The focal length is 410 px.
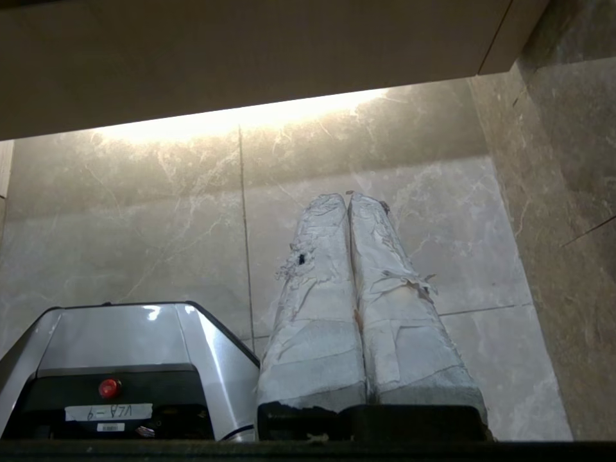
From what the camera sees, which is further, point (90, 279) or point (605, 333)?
point (90, 279)

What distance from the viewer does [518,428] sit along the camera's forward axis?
2.397 feet

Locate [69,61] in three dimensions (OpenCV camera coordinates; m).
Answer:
(-0.352, -0.250, 0.612)

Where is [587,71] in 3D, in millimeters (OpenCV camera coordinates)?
(384, -219, 563)

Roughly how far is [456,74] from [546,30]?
0.485 ft

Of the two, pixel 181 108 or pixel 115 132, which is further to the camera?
pixel 115 132

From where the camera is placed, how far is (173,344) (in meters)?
0.578

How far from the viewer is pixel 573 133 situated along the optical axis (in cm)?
61.2

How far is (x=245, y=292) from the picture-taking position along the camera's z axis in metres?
0.842

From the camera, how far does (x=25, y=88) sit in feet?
2.151

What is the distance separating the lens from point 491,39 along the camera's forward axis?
0.662 meters

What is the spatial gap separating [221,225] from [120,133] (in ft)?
1.164

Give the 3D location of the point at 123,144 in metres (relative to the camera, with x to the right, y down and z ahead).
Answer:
(-0.435, -0.203, 0.981)

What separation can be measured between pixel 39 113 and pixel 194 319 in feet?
1.508

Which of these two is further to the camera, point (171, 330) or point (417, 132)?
point (417, 132)

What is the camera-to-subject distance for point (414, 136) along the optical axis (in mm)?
938

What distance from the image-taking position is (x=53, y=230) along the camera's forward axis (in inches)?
36.38

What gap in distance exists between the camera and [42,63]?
0.607 meters

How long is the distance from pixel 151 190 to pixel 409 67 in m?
0.602

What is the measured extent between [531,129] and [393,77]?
10.36 inches

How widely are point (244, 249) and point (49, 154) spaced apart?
1.789ft
